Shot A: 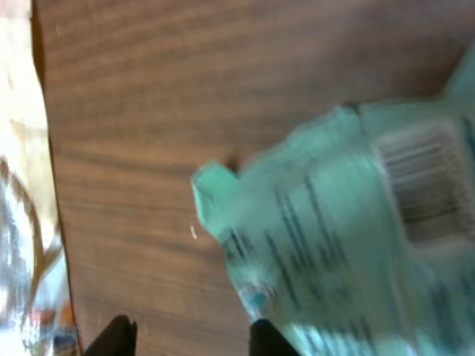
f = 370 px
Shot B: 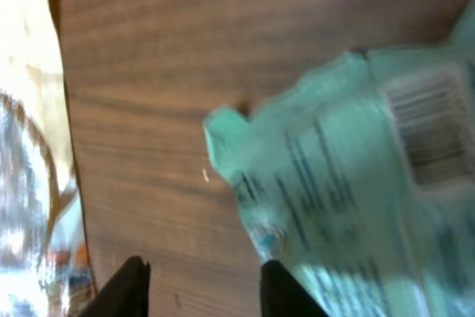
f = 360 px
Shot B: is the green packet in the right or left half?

right

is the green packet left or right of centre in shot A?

right

